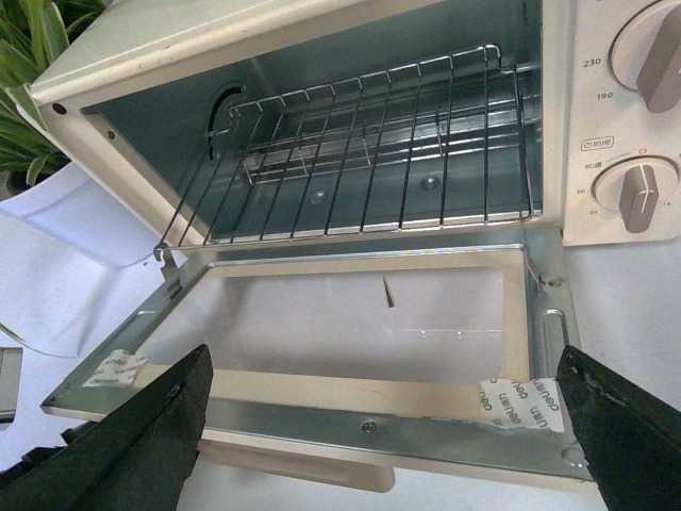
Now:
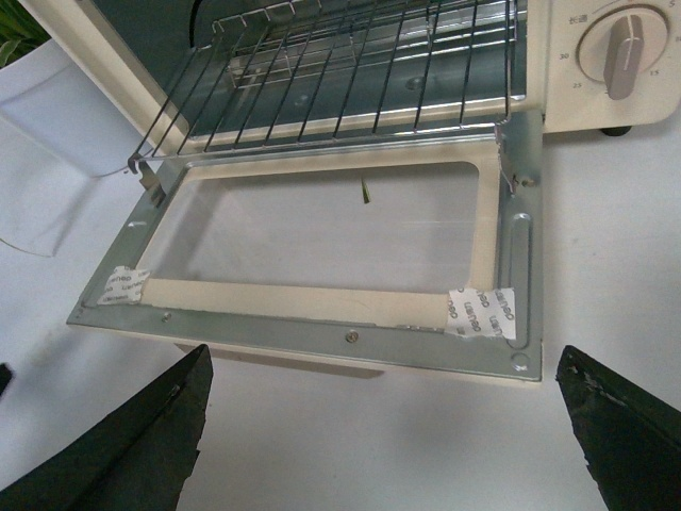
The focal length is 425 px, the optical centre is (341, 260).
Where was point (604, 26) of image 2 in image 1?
[619, 171]
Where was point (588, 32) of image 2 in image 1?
[604, 174]
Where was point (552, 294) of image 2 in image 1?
hidden
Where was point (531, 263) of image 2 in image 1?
hidden
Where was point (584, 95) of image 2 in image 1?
[601, 220]
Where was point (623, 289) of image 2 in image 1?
hidden
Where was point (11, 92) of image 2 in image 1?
[39, 205]
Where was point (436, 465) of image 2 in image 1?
out of view
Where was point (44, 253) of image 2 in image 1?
[68, 352]
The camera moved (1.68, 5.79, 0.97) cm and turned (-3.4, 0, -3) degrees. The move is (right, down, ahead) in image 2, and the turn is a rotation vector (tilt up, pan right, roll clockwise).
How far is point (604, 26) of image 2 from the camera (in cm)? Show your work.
Match in image 1: (619, 171)
Lens distortion: small
Corrected for the turn = (619, 171) rotated by (3.4, 0, 3) degrees = (628, 159)
Shift in y = 159 - 26 = 133 px
Pixels from centre = 159 - 260 = -101 px
Depth = (focal length · move down - pixels from centre · move ahead) / shift = (425 · 5.79 - (-101) · 0.97) / 133 = (2460.75 - (-97.97)) / 133 = 2558.72 / 133 = 19.2 cm
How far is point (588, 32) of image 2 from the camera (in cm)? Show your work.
Match in image 1: (604, 174)
Lens distortion: small
Corrected for the turn = (604, 174) rotated by (3.4, 0, 3) degrees = (612, 162)
Shift in y = 162 - 32 = 130 px
Pixels from centre = 162 - 260 = -98 px
Depth = (focal length · move down - pixels from centre · move ahead) / shift = (425 · 5.79 - (-98) · 0.97) / 130 = (2460.75 - (-95.06)) / 130 = 2555.81 / 130 = 19.7 cm
